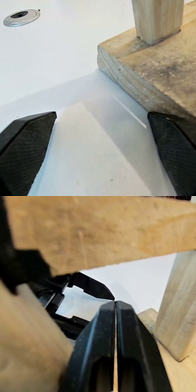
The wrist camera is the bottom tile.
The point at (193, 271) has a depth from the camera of 83 millimeters.
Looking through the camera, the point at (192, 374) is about 106 millimeters away.
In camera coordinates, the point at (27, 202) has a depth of 46 millimeters.
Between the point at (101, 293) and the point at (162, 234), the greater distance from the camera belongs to the point at (101, 293).
